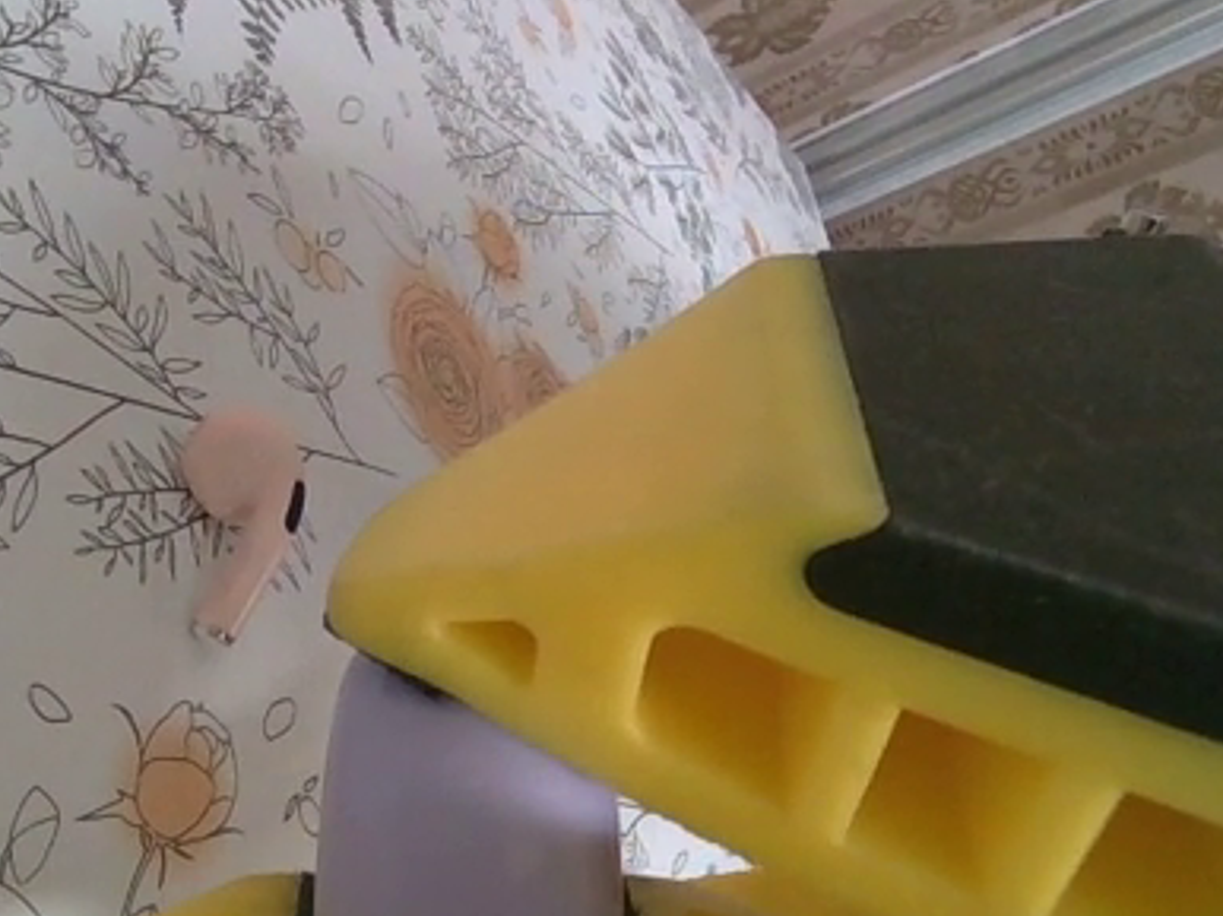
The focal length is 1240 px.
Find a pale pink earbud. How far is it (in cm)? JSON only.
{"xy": [248, 505], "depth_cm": 16.8}
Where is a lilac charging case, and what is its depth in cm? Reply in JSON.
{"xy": [461, 844], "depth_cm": 7.3}
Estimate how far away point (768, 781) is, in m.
0.072
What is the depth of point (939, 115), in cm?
73.3
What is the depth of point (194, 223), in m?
0.191
